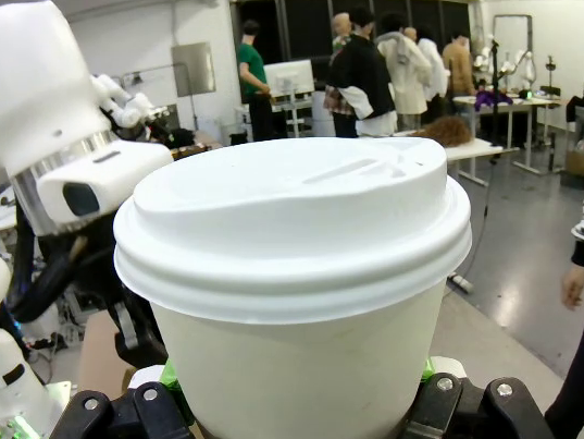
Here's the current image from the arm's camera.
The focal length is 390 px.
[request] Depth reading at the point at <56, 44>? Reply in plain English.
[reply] 0.23 m.
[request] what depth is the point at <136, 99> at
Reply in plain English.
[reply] Roughly 2.06 m.
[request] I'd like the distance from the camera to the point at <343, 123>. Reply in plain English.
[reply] Close to 3.34 m.
